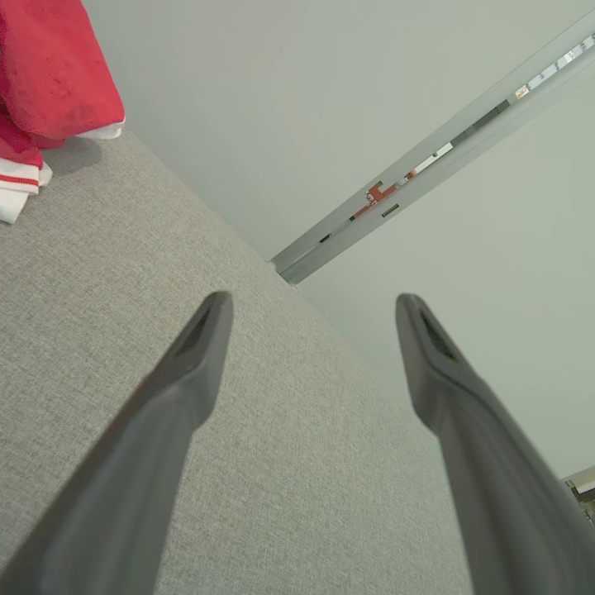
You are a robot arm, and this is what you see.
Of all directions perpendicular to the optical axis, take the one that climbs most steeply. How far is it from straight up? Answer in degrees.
24°.
